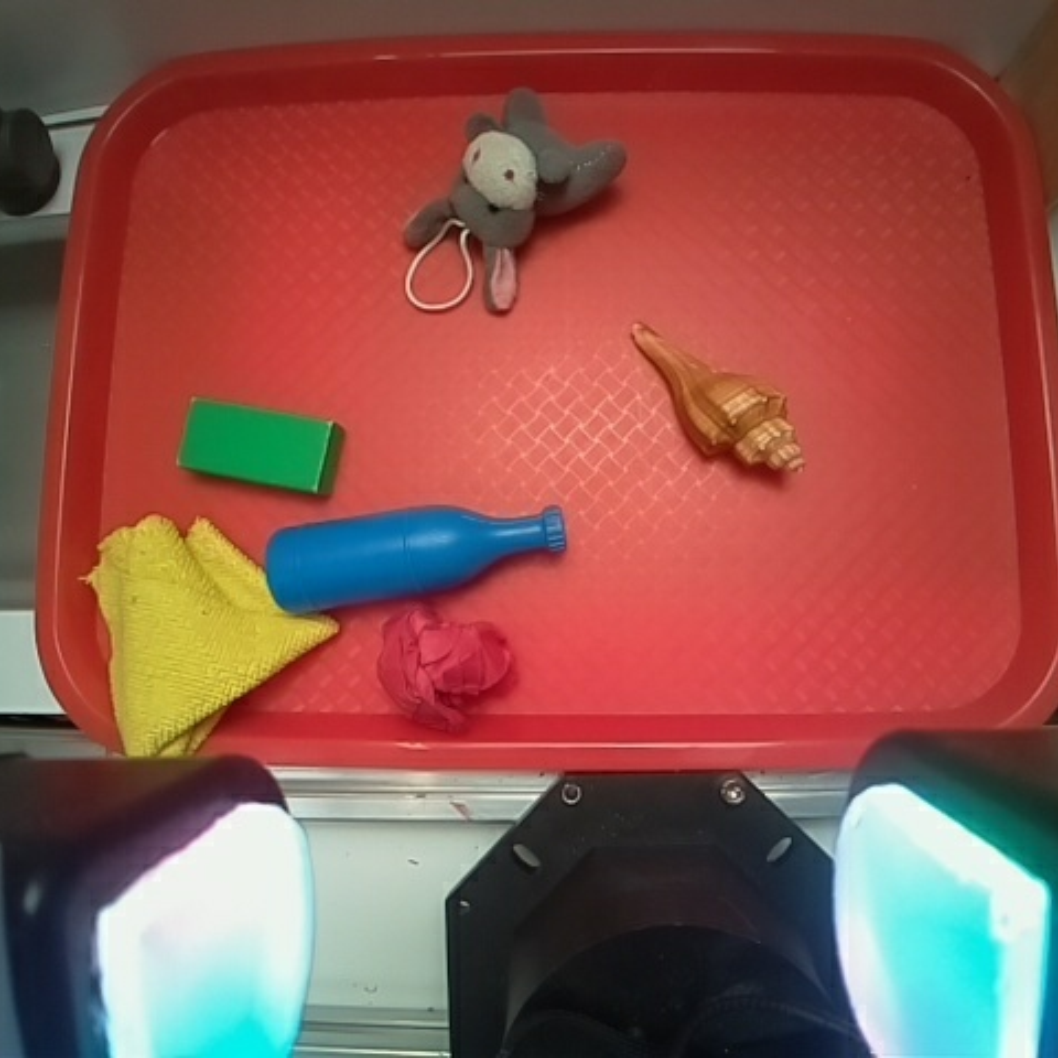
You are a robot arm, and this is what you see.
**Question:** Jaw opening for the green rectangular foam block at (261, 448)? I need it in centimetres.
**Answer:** 3.4 centimetres

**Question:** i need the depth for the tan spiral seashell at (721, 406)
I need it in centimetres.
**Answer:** 30.0 centimetres

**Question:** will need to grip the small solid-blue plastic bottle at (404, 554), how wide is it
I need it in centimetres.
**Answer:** 3.5 centimetres

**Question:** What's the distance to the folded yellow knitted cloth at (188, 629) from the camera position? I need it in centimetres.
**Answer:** 29.6 centimetres

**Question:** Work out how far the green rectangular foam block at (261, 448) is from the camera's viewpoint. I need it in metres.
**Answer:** 0.313 metres

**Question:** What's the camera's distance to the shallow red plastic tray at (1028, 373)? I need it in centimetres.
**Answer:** 31.1 centimetres

